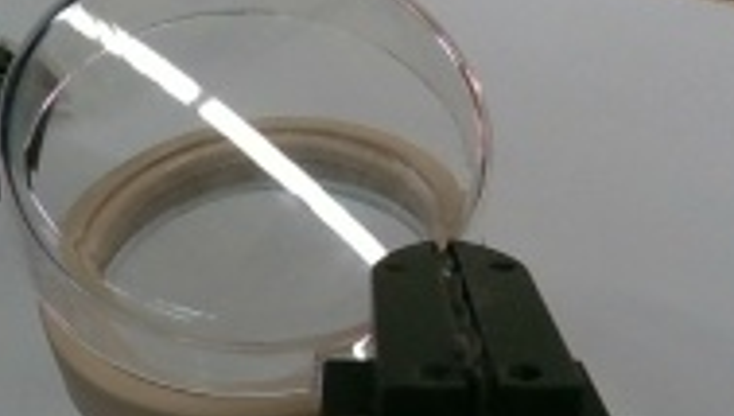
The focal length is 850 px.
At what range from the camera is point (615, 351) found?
0.251m

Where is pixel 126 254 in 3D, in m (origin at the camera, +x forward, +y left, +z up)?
(0.157, 0.045, -0.009)

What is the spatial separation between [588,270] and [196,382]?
19.3 centimetres

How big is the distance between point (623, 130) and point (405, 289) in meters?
0.264

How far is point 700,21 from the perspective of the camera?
0.409m

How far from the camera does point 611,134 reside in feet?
1.108

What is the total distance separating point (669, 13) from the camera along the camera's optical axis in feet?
1.361

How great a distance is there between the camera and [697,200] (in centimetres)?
30.4

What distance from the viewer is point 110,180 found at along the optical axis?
163 mm

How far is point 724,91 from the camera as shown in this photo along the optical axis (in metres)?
0.359

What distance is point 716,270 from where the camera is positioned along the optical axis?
0.903 ft

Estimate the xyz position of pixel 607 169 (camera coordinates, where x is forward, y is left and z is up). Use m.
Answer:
(0.320, -0.091, 0.014)

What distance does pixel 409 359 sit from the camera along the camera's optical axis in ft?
0.264

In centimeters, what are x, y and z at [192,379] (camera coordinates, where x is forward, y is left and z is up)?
(11.1, 2.3, -2.3)
